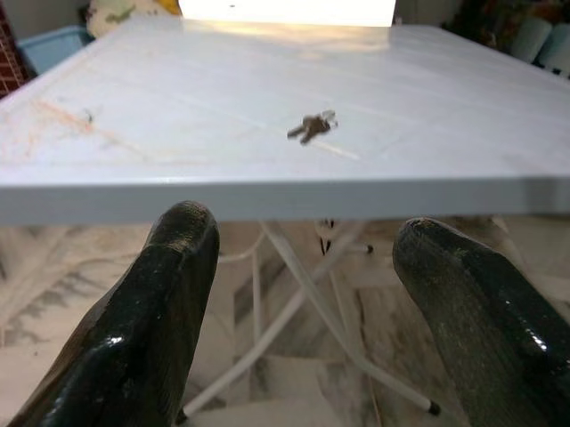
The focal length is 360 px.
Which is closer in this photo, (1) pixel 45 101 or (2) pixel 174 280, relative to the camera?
(2) pixel 174 280

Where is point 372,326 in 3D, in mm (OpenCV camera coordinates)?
(240, 318, 1028)

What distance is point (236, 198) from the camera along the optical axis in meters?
0.30

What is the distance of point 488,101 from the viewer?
0.45m

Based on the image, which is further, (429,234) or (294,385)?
(294,385)

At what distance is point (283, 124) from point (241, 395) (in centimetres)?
74.4

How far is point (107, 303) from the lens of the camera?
2.36 inches

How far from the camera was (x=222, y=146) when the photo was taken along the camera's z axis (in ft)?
1.09

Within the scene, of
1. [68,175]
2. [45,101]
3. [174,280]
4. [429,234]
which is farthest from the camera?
[45,101]

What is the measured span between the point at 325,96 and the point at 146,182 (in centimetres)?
24.8

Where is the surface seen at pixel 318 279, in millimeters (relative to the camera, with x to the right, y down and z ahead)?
(57, 124, 681)

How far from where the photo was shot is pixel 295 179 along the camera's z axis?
0.969 feet

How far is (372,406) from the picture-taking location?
0.87 m

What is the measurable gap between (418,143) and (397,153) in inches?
1.31

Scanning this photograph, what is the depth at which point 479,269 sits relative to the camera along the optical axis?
70 mm

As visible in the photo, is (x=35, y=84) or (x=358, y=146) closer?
(x=358, y=146)

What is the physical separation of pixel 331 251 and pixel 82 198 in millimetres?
453

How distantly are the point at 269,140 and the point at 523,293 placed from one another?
29.9 centimetres

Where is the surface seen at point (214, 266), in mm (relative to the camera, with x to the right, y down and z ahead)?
(-20, 15, 100)

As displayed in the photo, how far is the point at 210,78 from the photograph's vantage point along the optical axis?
0.48 m

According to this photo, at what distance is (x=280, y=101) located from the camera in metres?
0.42

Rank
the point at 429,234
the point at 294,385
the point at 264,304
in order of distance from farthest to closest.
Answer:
1. the point at 264,304
2. the point at 294,385
3. the point at 429,234

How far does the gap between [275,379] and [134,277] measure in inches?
36.93
